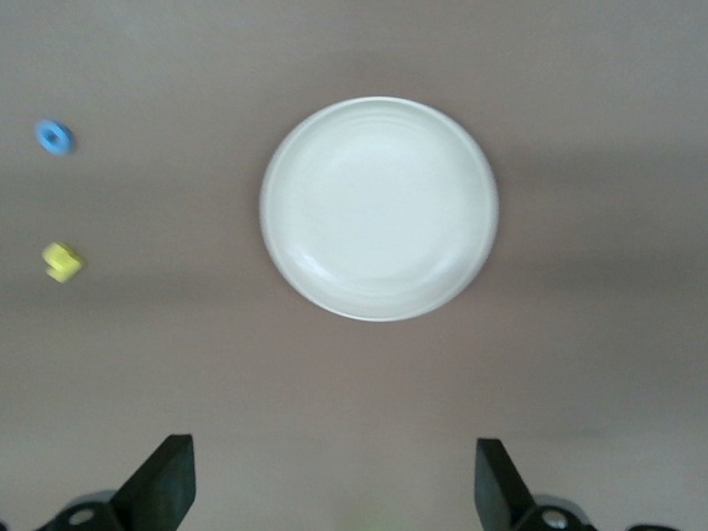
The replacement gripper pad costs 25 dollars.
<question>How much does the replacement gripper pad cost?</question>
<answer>25 dollars</answer>
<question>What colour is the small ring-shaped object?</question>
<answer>The small ring-shaped object is blue.</answer>
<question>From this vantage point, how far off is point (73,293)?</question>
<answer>Around 19.2 inches.</answer>
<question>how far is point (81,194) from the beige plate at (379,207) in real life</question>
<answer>10.8 inches or so.</answer>
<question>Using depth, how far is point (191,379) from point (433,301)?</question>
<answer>Estimated: 10.8 inches.</answer>
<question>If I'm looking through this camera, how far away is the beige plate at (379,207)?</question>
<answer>About 16.8 inches.</answer>
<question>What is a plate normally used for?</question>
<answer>Serving or holding food</answer>
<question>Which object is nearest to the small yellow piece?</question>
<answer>The small ring</answer>
